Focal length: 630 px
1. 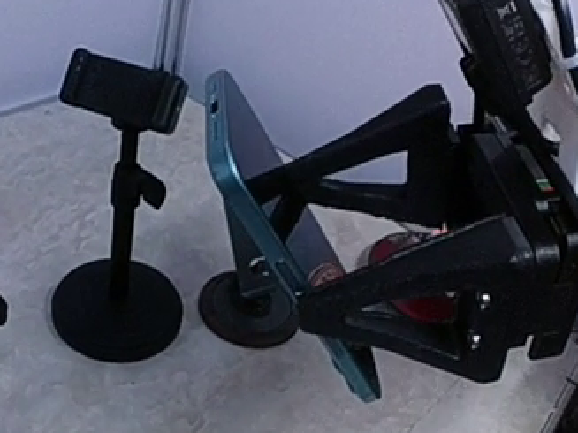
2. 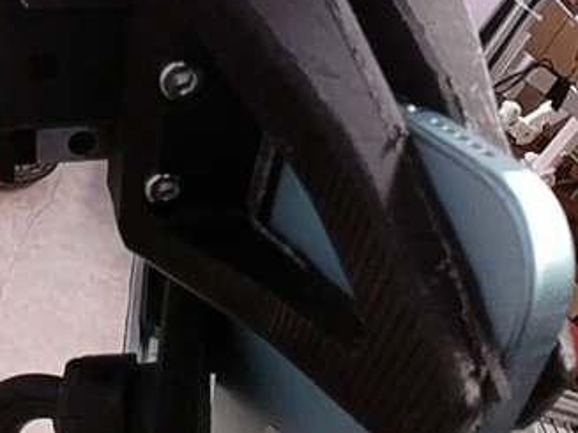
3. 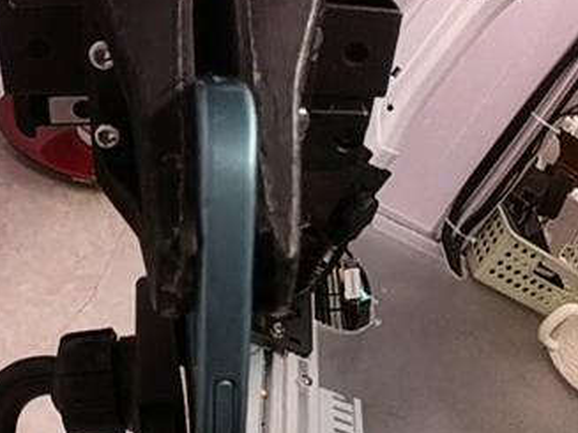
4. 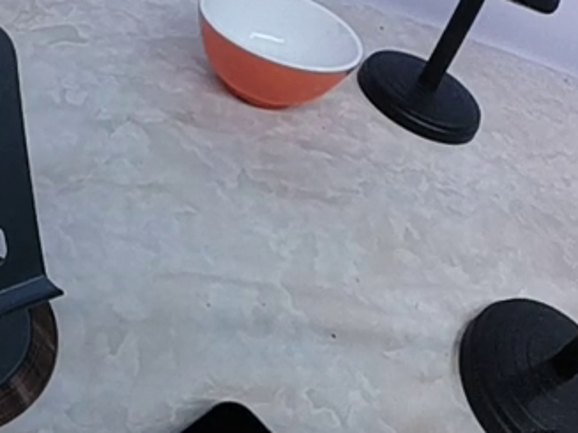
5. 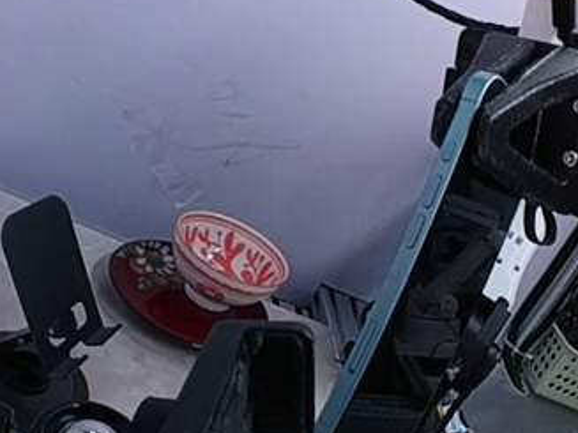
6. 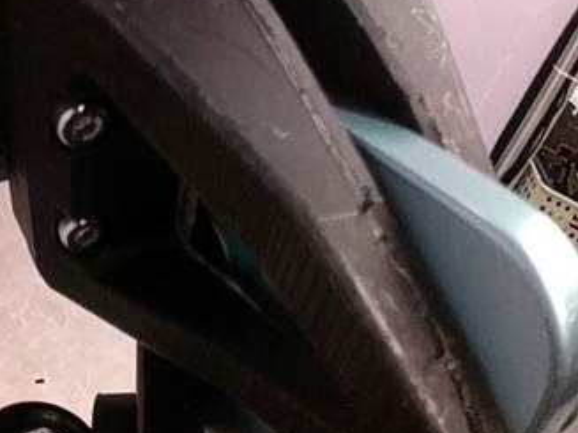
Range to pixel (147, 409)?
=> ~3.8 in.
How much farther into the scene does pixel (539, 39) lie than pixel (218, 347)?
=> ~24.2 in.
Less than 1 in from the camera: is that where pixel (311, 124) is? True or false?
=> False.
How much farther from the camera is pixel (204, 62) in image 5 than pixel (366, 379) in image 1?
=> 15.1 in.
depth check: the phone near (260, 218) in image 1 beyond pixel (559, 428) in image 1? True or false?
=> False.
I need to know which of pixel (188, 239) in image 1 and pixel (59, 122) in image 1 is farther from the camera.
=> Pixel (59, 122) in image 1.
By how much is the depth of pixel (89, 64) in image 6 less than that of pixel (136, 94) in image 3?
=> 1.4 in.
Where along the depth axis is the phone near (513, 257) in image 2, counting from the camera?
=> ~2.3 in.
